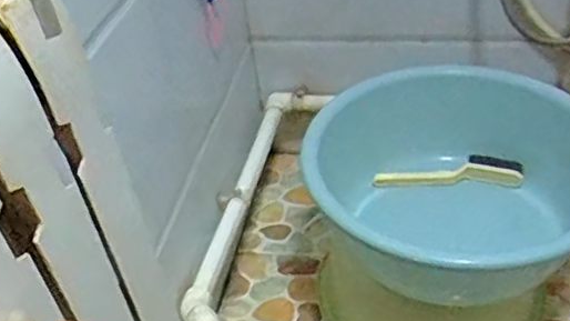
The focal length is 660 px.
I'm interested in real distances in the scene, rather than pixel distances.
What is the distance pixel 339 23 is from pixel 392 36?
10.1 centimetres

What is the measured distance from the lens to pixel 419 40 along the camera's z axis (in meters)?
1.246

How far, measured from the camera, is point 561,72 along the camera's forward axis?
1198 millimetres

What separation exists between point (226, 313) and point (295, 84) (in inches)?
18.88

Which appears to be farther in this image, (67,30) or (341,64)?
(341,64)

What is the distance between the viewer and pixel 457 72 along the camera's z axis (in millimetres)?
1068

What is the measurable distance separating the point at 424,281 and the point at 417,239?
0.539ft

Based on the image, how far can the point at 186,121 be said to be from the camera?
100.7 cm

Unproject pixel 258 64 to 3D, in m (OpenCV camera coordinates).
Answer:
(-0.050, -0.185, 1.310)

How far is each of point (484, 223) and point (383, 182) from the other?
0.175m

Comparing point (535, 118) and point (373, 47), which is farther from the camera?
point (373, 47)

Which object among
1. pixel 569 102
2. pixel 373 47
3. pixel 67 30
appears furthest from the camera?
pixel 373 47

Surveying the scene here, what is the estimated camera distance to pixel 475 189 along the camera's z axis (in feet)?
3.561

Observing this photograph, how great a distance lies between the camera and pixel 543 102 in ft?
3.346

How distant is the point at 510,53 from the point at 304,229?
1.654ft

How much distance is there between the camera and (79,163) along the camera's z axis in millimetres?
492

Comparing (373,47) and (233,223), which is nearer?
(233,223)

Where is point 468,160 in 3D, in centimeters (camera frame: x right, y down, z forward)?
(30.1, 0.0, 108.1)

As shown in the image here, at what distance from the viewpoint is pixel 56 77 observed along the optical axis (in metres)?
0.459

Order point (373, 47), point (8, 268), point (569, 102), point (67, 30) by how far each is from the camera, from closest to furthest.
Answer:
point (8, 268) → point (67, 30) → point (569, 102) → point (373, 47)

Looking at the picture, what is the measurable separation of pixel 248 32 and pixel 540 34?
0.520 m

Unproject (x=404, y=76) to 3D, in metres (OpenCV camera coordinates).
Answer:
(0.202, -0.142, 1.127)

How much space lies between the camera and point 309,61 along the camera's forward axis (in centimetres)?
131.1
